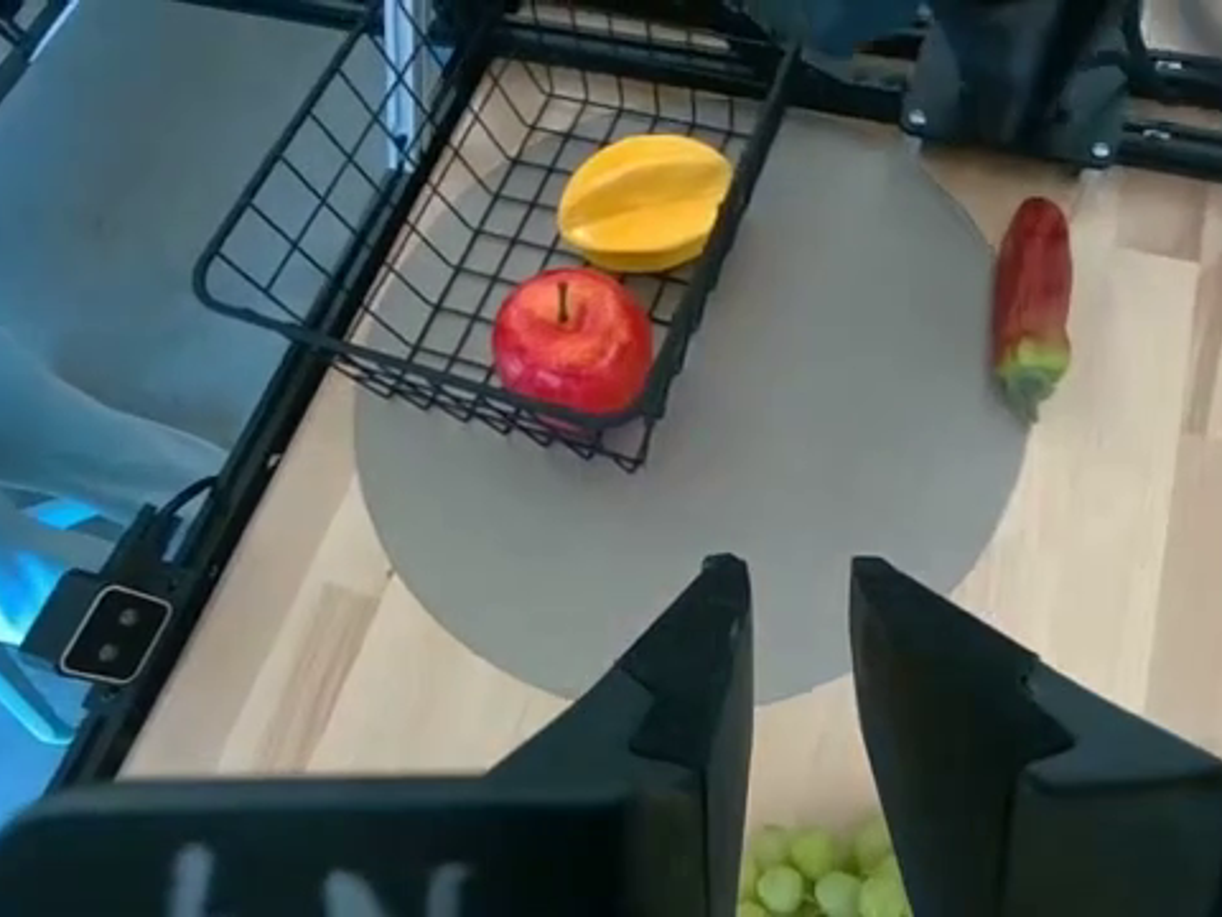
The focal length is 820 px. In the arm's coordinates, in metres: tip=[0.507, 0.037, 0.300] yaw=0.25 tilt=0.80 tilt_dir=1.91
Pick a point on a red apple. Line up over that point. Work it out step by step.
Red apple: at (574, 327)
Going straight down, the gripper lands at: (813, 772)
Error right in the image ≈ -0.108 m
Error up in the image ≈ 0.196 m
Image right, in the arm's axes = (cos(yaw), sin(yaw)) = (cos(0.25), sin(0.25)) = (0.969, 0.247)
Image up, in the arm's axes = (-sin(yaw), cos(yaw)) = (-0.247, 0.969)
Move = error right × image right + error up × image up = -0.108 × (0.969, 0.247) + 0.196 × (-0.247, 0.969) = (-0.153, 0.163) m
Goal = tip + move = (0.507, 0.037) + (-0.153, 0.163) = (0.354, 0.200) m
Length of the move = √((-0.153)² + 0.163²) = 0.224 m
Lined up to begin with (within 0.02 m)? 0.224 ≥ 0.02, so no
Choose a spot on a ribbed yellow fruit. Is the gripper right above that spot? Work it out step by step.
Ribbed yellow fruit: at (642, 194)
Going straight down, the gripper lands at: (813, 772)
Error right in the image ≈ -0.082 m
Error up in the image ≈ 0.290 m
Image right, in the arm's axes = (cos(yaw), sin(yaw)) = (cos(0.25), sin(0.25)) = (0.969, 0.247)
Image up, in the arm's axes = (-sin(yaw), cos(yaw)) = (-0.247, 0.969)
Move = error right × image right + error up × image up = -0.082 × (0.969, 0.247) + 0.290 × (-0.247, 0.969) = (-0.151, 0.261) m
Goal = tip + move = (0.507, 0.037) + (-0.151, 0.261) = (0.356, 0.298) m
Length of the move = √((-0.151)² + 0.261²) = 0.302 m
Lined up (within 0.02 m)? 0.302 ≥ 0.02, so no
